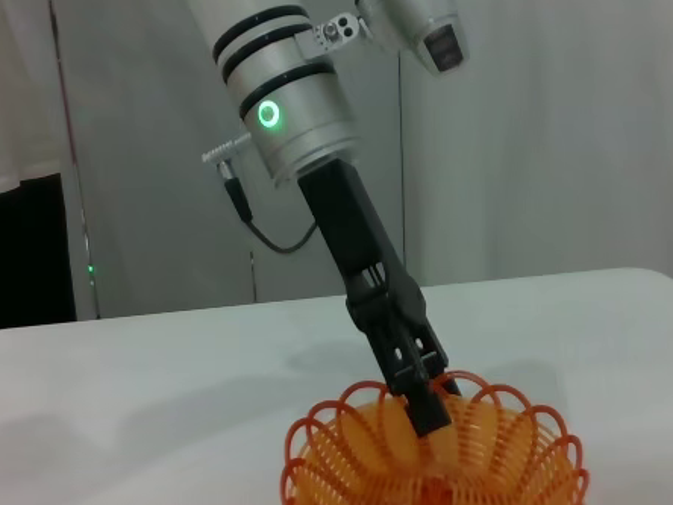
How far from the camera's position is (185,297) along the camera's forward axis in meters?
1.574

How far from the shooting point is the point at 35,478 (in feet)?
1.659

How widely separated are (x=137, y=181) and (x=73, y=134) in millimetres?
118

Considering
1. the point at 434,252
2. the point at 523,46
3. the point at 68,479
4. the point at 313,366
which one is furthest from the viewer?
the point at 434,252

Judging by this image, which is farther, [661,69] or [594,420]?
[661,69]

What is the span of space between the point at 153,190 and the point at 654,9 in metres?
0.902

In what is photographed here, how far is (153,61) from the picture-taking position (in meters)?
1.443

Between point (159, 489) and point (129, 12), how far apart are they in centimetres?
106.7

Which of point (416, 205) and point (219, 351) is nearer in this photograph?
point (219, 351)

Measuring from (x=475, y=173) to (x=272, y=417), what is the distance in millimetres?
754

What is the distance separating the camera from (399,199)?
1.599 metres

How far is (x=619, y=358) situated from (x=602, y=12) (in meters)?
0.420

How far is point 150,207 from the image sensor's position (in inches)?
59.56

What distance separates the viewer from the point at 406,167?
1.540 meters

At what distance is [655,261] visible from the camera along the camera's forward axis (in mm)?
861

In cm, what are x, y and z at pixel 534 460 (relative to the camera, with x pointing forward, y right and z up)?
(42.3, 9.2, -9.7)

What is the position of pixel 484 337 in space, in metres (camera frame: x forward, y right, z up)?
(0.666, 0.108, -0.062)

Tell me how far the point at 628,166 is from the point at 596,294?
0.662 feet

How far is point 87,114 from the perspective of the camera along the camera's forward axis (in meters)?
1.454

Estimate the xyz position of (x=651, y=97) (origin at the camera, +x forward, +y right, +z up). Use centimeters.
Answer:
(84.2, 28.9, 14.2)

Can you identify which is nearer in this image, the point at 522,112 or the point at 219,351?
the point at 219,351

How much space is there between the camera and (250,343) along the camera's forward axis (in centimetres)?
66.9

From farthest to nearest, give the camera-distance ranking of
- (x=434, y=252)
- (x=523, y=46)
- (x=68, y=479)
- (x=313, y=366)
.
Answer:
(x=434, y=252) → (x=523, y=46) → (x=313, y=366) → (x=68, y=479)
